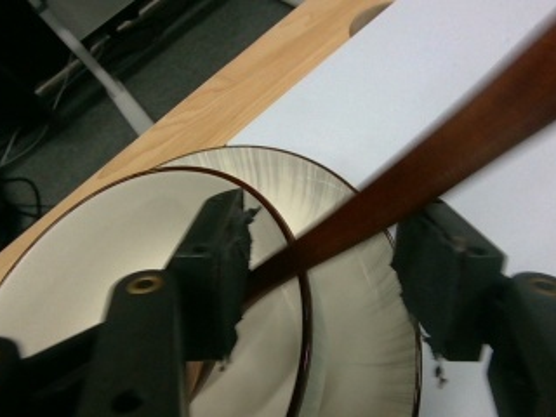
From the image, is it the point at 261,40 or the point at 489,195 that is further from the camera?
the point at 261,40

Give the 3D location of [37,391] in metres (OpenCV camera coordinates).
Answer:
(-0.039, 0.030, 0.062)

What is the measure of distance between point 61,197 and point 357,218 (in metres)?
1.484

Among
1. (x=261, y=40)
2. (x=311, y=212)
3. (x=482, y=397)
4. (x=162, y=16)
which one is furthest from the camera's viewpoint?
(x=162, y=16)

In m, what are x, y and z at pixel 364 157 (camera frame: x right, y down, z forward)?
(0.045, -0.027, 0.195)

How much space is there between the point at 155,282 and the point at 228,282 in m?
0.015

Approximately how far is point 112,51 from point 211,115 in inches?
69.86

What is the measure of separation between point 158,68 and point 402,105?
1550 millimetres

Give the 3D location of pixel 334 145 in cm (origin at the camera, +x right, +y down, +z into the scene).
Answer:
(3.1, -3.5, 20.6)

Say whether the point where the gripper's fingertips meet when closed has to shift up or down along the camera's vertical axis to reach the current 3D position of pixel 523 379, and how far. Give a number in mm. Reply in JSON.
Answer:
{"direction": "down", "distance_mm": 26}

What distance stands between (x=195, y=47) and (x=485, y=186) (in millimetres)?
1582

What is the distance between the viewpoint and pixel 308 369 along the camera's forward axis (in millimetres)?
84

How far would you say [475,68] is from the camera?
200 mm

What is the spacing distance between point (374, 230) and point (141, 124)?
1.378 m

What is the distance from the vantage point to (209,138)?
0.906 feet

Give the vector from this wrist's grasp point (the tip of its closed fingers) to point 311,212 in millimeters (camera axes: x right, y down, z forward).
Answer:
(2, 0, 51)

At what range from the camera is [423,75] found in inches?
8.26

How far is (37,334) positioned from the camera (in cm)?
13.0

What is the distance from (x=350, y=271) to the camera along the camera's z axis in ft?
0.464

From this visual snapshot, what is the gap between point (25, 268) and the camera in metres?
0.132

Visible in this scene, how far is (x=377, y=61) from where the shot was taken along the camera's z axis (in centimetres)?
22.7

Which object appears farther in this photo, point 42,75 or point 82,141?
point 42,75

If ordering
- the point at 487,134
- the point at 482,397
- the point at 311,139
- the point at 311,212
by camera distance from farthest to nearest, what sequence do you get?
1. the point at 311,139
2. the point at 311,212
3. the point at 482,397
4. the point at 487,134

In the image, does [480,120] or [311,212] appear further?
[311,212]

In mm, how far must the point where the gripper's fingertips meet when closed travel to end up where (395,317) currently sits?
45

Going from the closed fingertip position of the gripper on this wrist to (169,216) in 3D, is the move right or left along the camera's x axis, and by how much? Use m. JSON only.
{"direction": "left", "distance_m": 0.051}

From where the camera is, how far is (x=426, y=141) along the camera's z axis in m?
0.060
